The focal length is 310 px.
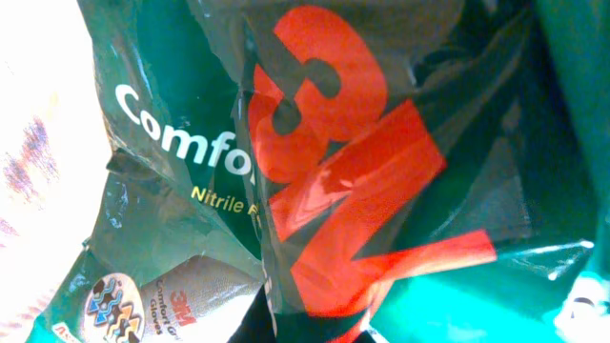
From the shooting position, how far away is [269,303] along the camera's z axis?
0.070 m
